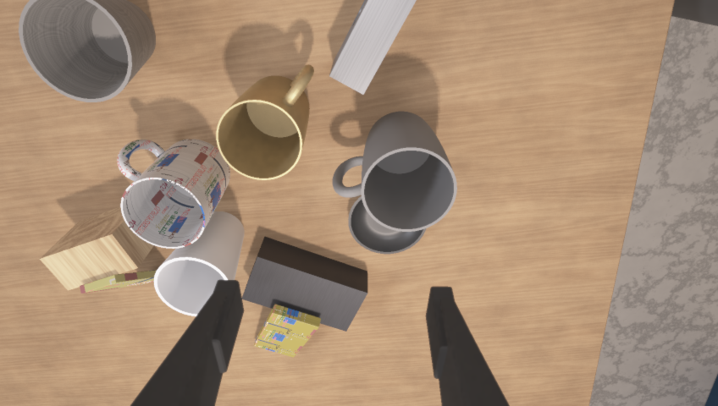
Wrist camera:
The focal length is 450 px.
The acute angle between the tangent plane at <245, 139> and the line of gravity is 3 degrees.
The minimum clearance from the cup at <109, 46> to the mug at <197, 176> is 5 centimetres.
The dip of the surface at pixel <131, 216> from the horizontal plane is 90 degrees.
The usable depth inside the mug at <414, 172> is 10 centimetres.
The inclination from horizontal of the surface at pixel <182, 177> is 90 degrees.
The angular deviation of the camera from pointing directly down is 30 degrees.
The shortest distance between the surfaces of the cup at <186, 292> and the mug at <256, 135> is 10 centimetres.
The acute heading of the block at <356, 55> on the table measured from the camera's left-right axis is 61 degrees.
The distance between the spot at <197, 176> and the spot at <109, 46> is 15 centimetres.
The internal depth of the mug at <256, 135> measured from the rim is 9 centimetres.
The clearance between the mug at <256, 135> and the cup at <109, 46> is 8 centimetres.
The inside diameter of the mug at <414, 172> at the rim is 8 centimetres.
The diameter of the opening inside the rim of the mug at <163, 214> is 7 centimetres.
